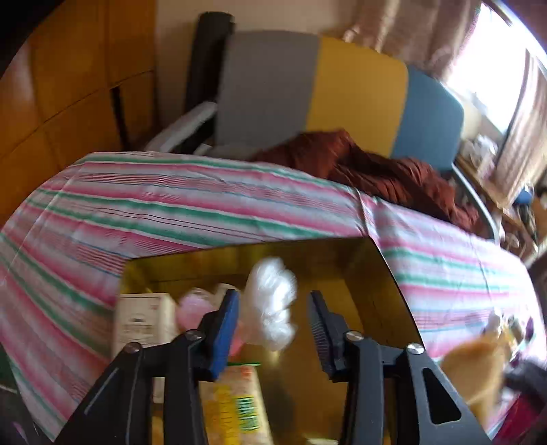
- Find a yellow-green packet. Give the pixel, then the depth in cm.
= (235,400), 13.5 centimetres
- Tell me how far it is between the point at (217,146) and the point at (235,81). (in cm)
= 30.0
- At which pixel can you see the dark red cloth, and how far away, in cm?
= (376,167), 45.3 centimetres
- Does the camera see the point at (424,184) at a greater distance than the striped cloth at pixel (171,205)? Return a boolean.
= True
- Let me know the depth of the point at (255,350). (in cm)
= 18.7
